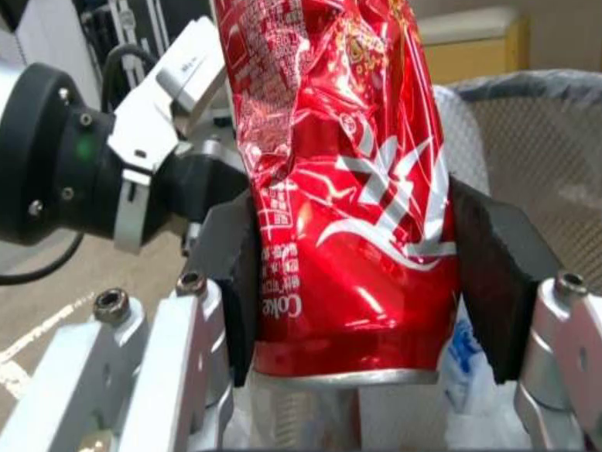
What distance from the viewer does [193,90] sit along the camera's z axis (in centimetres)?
18.7

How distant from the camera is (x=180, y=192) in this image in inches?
6.41

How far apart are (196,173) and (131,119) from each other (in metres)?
0.037

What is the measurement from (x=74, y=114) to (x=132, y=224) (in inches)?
1.71

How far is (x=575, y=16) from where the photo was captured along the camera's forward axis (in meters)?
1.074

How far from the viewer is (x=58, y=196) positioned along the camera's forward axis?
0.532 ft

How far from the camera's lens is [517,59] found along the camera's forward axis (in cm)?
83.4

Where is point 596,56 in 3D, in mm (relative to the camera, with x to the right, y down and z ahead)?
(914, -391, 1078)

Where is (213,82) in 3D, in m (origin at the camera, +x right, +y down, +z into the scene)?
(-0.045, -0.057, 0.199)

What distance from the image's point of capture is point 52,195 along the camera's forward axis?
16.2 centimetres

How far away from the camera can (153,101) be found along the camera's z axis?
0.178 metres

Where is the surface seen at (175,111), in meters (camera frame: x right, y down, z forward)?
(-0.061, -0.042, 0.187)

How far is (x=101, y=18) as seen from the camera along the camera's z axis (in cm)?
220.7

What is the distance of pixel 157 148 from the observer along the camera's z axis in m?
0.166
